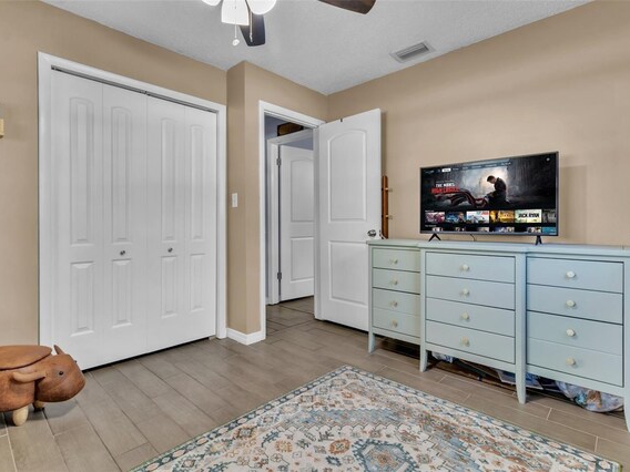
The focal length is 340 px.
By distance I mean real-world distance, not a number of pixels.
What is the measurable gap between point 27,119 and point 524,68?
11.3 ft

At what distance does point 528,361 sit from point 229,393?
73.6 inches

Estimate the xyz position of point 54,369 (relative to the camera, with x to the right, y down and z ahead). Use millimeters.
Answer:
(-1437, 739, 1888)

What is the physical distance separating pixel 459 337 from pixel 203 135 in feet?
8.86

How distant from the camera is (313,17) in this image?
94.2 inches

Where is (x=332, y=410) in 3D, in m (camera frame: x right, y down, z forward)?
(0.10, 1.01, 1.96)

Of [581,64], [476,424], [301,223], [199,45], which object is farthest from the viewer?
[301,223]

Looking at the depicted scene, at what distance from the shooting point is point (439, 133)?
2.99 metres

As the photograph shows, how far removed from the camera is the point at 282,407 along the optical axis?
6.56 feet

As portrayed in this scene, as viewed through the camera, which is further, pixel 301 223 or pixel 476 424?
pixel 301 223

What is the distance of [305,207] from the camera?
16.1 feet

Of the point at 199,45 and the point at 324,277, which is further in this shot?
the point at 324,277

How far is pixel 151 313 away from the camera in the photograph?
9.30 feet

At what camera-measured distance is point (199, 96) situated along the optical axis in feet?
10.0

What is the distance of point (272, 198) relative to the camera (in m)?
4.62

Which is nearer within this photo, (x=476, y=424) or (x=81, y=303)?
(x=476, y=424)

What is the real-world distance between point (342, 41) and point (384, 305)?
7.08 feet

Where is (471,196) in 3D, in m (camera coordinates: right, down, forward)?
(1.18, -0.30, 2.55)

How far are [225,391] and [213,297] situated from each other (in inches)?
46.8

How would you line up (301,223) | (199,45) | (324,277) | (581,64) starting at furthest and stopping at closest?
(301,223), (324,277), (199,45), (581,64)

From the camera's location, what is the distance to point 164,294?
2.92 meters

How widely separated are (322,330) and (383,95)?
8.03ft

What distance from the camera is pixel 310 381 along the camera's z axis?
2332 millimetres
